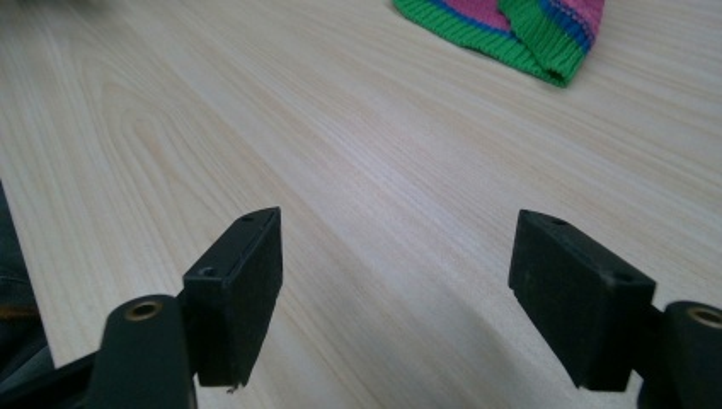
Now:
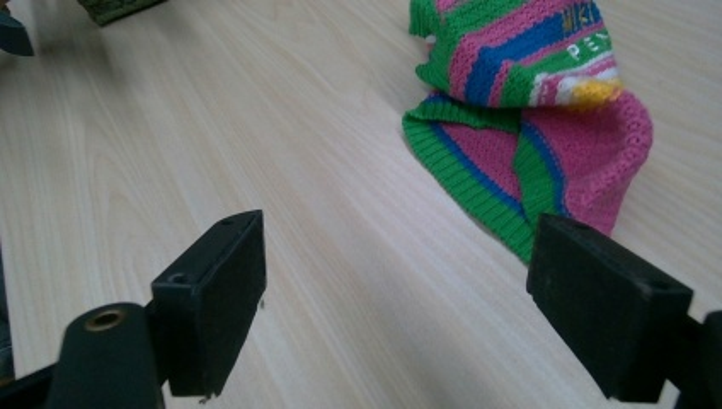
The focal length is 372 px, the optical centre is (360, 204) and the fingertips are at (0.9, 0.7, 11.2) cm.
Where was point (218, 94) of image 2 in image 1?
[206, 3]
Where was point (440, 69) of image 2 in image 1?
out of view
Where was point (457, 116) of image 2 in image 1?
out of view
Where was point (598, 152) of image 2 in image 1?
out of view
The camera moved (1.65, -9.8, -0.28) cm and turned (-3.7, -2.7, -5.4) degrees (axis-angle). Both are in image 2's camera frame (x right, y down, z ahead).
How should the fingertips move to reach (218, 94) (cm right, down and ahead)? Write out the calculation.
Match in image 1: (206, 3)
Lens distortion: small
Without the rotation = (206, 3) rotated by (3.7, 2.7, 5.4) degrees = (242, -39)
Parallax in y = -39 − 94 = -133 px
Pixels from centre = -39 − 204 = -243 px
Depth = (focal length × move down − pixels from centre × move ahead) ÷ parallax = (372 × (-9.8) − (-243) × (-0.28)) ÷ (-133) = (-3645.6 − 68.04) ÷ (-133) = -3713.64 ÷ (-133) = 27.9 cm
Right of the camera = (x − centre x) × depth ÷ focal length = (218 − 360) × 27.9 ÷ 372 = -10.6 cm
Down from the camera = (y − centre y) × depth ÷ focal length = (94 − 204) × 27.9 ÷ 372 = -8.2 cm
From the fingertips = (right, down, depth) − fingertips = (-10.6, -8.2, 27.9) − (0.9, 0.7, 11.2) = (-11.5, -8.9, 16.7) cm
If I closed now, would that point be between the fingertips? no
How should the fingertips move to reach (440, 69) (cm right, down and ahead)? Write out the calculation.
Match in image 1: out of view, so can't triangulate
Estimated depth ≈ 21.1 cm
Right of the camera = (x − centre x) × depth ÷ focal length = (440 − 360) × 21.1 ÷ 372 = 4.5 cm
Down from the camera = (y − centre y) × depth ÷ focal length = (69 − 204) × 21.1 ÷ 372 = -7.7 cm
From the fingertips = (right, down, depth) − fingertips = (4.5, -7.7, 21.1) − (0.9, 0.7, 11.2) = (3.6, -8.4, 9.9) cm
If I closed now, would that point be between the fingertips? no
